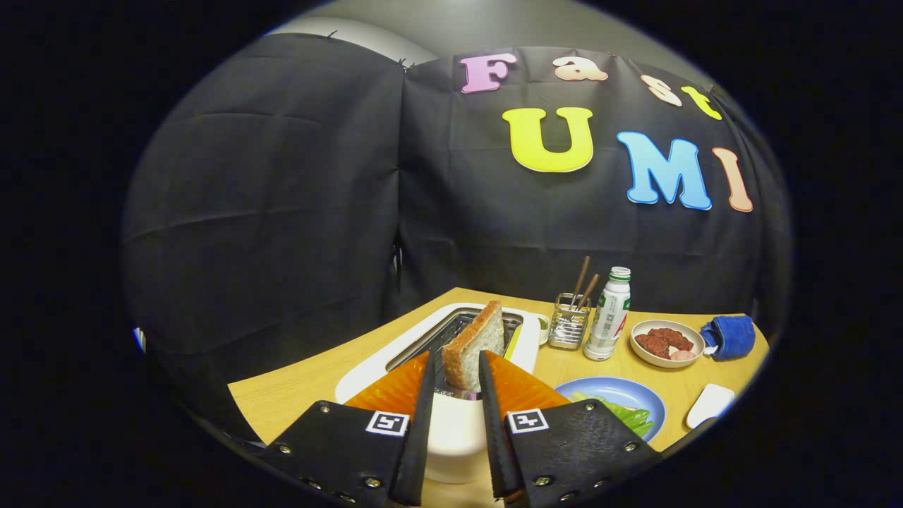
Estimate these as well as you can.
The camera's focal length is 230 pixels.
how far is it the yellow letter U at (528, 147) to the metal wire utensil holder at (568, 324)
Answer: 25.4 in
